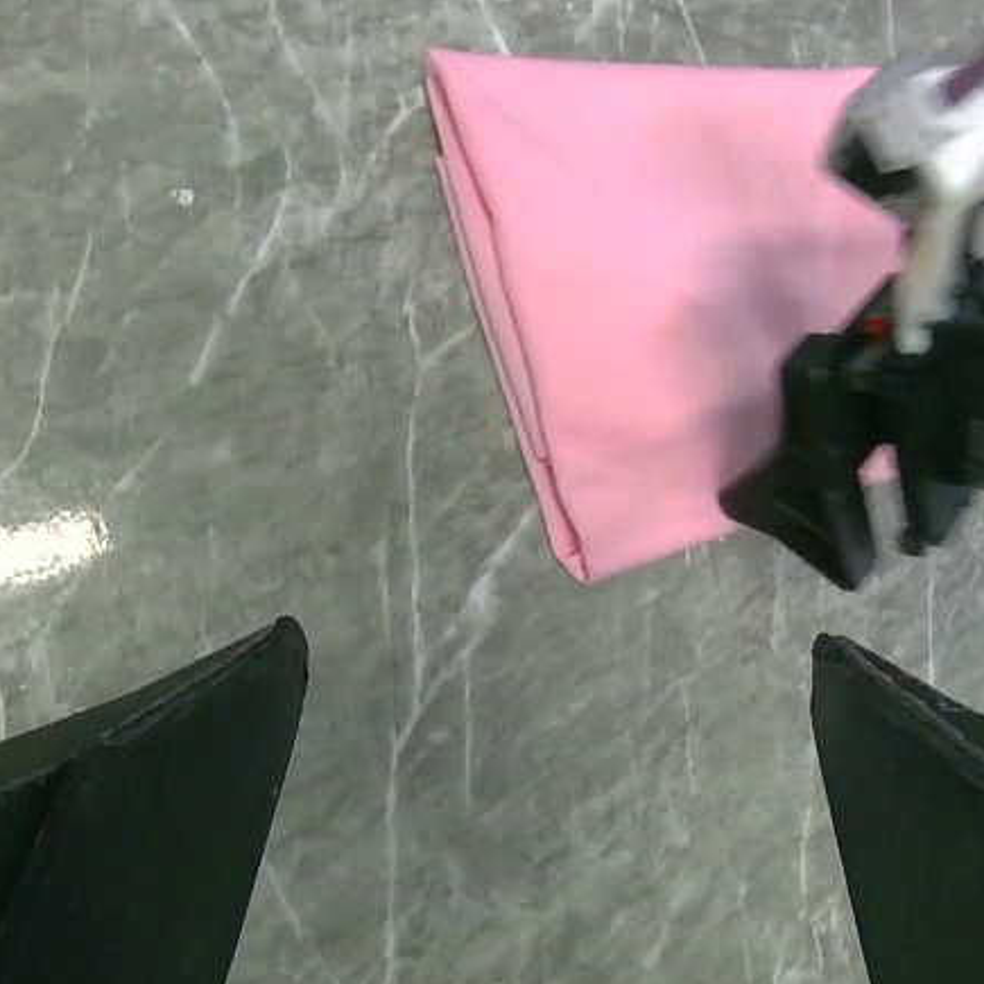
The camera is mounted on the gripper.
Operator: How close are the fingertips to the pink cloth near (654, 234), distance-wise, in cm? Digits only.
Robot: 29.1
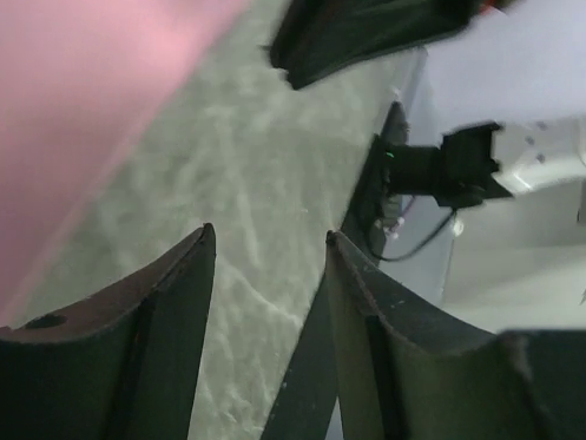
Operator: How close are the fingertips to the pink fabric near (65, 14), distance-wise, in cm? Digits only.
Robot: 14.2
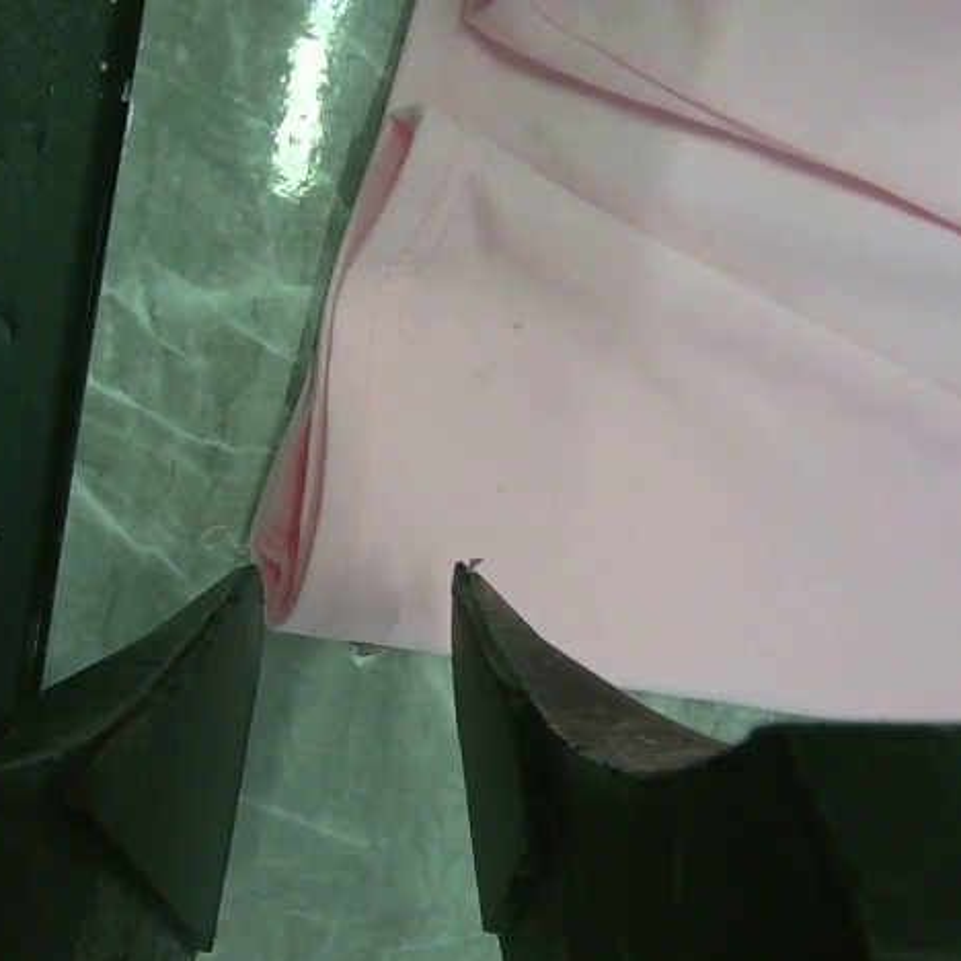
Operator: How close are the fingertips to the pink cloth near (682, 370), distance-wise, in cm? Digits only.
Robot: 11.5
